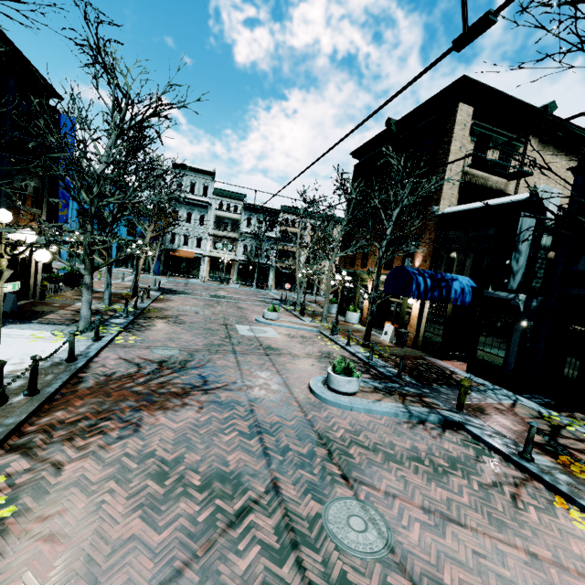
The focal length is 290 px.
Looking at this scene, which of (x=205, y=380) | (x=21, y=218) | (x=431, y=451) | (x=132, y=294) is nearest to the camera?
(x=431, y=451)

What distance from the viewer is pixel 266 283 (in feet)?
124

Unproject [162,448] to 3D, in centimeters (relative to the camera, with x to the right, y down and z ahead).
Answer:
(-237, 284, 533)

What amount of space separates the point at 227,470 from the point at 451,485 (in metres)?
4.18

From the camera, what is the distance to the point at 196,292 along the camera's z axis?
89.5 feet

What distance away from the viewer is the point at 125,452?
5074mm

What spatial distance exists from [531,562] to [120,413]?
744 cm

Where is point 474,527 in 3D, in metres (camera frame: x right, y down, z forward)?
(2.87, 3.70, 4.60)

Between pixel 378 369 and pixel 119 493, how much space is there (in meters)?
9.40

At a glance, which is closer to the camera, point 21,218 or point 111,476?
point 111,476

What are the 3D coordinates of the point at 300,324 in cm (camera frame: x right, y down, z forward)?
(49, 204, 1836)

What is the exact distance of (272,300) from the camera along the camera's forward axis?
2989 cm

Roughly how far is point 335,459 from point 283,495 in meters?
1.50

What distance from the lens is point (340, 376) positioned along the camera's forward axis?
8.76m

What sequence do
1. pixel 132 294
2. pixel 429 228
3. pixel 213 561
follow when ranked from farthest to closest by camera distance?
1. pixel 132 294
2. pixel 429 228
3. pixel 213 561

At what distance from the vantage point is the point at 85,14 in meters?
8.53

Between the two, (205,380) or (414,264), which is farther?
(414,264)

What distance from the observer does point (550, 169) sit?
5.44 metres

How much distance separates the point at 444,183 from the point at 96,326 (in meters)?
16.9

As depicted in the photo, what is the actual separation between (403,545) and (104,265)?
1148 cm

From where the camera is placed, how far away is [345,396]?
8.50m

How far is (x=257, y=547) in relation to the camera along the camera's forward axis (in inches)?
148

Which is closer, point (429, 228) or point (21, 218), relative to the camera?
point (21, 218)
